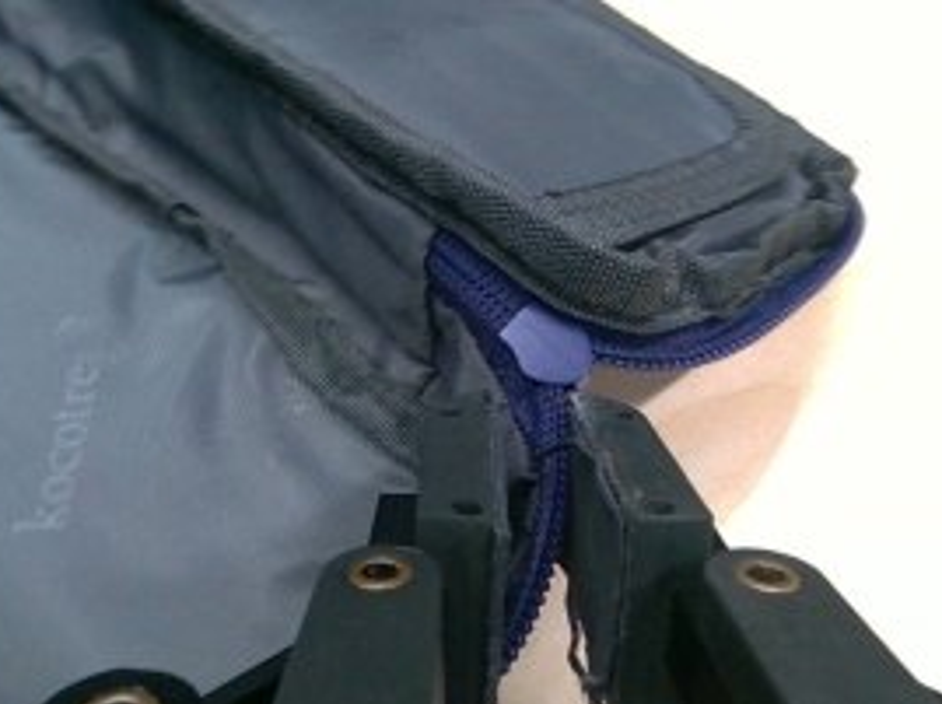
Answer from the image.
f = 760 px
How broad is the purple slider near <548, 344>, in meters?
~0.014 m
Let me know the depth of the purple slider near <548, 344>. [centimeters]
~10.7 cm
